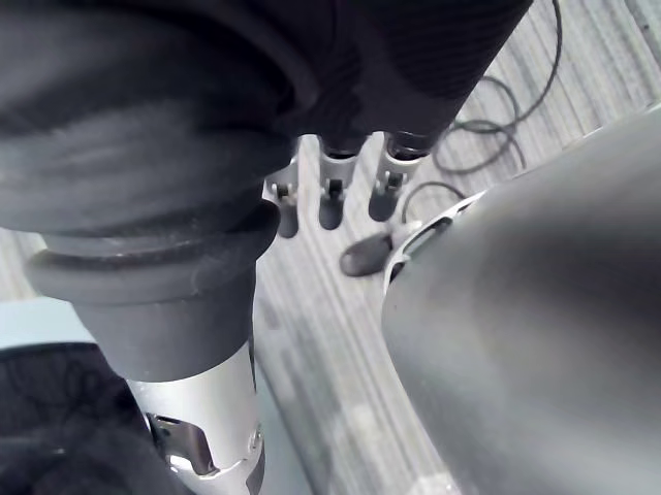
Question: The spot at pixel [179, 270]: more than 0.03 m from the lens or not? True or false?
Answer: True

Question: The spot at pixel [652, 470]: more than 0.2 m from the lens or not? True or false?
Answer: False

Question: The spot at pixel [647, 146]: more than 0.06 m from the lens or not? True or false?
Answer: True

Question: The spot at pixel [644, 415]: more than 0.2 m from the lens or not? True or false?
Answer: False

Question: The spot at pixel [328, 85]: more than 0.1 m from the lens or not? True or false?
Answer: False

